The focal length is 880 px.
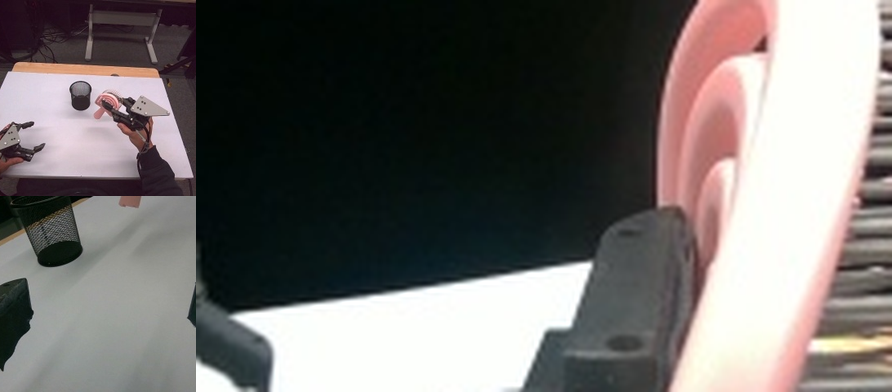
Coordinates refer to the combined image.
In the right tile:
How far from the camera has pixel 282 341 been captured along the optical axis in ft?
1.769

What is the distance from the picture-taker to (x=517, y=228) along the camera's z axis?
4.612ft

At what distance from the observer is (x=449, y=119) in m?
1.298

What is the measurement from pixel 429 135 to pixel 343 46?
0.168 m

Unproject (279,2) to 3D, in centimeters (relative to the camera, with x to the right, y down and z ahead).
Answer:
(-30.8, -23.3, 115.0)

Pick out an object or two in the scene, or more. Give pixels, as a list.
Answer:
- hairbrush (764,285)

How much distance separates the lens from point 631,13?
136.7 centimetres

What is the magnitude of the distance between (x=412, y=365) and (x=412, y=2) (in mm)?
786

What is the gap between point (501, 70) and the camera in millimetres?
1306

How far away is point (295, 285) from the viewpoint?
1.287 metres

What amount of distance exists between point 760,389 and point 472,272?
135.0 centimetres

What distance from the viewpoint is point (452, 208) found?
134.7cm

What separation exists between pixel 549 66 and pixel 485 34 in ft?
0.367

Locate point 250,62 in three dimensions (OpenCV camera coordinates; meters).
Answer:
(-0.344, -0.160, 1.162)

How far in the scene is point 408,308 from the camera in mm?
585
